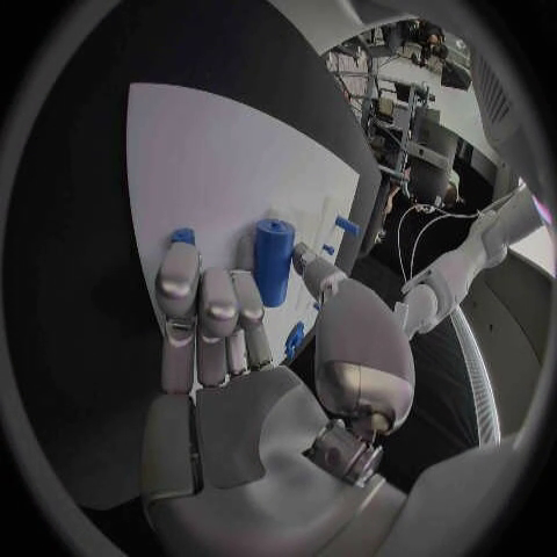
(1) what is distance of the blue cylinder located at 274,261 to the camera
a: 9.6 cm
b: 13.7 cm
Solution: b
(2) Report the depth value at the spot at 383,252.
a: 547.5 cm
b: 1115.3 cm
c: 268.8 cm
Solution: c
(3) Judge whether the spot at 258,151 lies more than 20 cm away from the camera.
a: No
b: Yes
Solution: a
